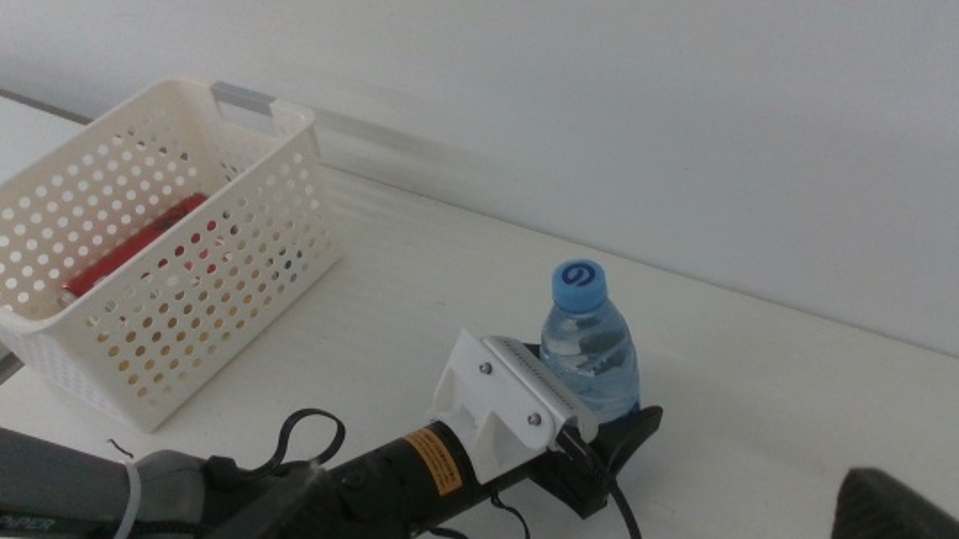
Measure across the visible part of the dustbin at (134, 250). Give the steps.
Actual size ~ 26.8 cm
Endpoints: (19, 357), (292, 105)
Size in the image = sqrt((292 - 19)**2 + (357 - 105)**2) = 372 px
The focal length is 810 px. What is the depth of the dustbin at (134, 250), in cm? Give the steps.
Depth = focal length * actual size / size in the image = 810 * 26.8 / 372 = 58.4 cm
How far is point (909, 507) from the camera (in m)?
0.100
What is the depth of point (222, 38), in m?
0.796
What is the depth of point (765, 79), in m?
0.541
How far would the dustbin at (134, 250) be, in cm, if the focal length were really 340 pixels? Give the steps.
Depth = focal length * actual size / size in the image = 340 * 26.8 / 372 = 24.5 cm
